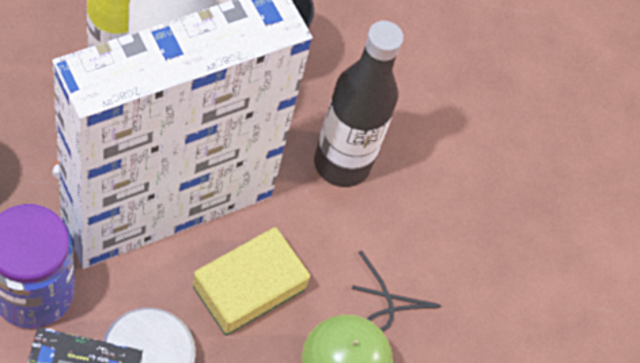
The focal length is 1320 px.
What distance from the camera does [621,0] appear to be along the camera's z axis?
1501mm

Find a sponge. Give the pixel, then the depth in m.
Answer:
[250, 280], 1.235 m

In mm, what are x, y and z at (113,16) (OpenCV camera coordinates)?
(-200, -159, 1264)

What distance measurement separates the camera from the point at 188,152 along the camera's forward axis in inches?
45.00

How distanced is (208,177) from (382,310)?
8.56 inches

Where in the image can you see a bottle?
(360, 110)

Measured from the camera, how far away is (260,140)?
3.908ft

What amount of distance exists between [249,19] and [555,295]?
17.81 inches

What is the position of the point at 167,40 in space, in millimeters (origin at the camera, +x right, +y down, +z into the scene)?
(-121, -113, 1045)

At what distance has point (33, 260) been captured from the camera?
1.124 meters

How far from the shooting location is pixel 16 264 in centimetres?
112.0

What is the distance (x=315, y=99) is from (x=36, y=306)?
38.2 centimetres

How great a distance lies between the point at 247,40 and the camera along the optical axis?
1.057 metres

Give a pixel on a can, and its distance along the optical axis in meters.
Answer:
(159, 351), 1.190 meters

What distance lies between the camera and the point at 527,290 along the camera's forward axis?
1314 millimetres

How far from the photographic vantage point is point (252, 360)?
123.6 centimetres

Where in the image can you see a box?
[175, 123]

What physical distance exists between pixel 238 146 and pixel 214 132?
0.168ft
